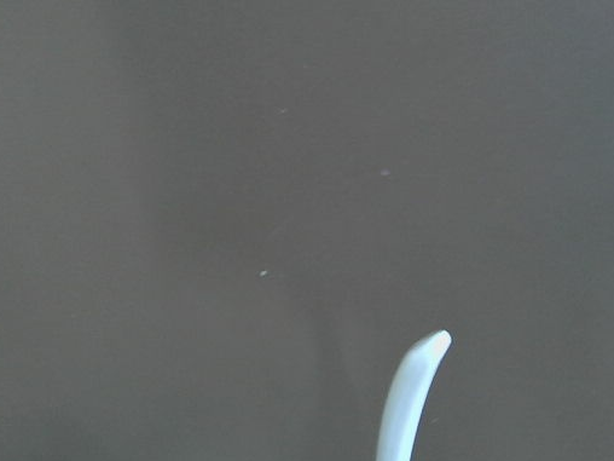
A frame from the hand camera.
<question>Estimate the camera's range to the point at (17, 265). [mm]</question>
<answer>Roughly 316 mm.</answer>
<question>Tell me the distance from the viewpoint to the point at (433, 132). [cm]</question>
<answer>Estimated at 24.0 cm.</answer>
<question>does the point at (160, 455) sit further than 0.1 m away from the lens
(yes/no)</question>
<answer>yes</answer>
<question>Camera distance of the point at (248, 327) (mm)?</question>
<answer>About 274 mm from the camera.</answer>
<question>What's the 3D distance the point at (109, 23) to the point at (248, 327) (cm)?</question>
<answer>About 16.8 cm.</answer>
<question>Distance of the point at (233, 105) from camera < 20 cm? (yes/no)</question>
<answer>no</answer>
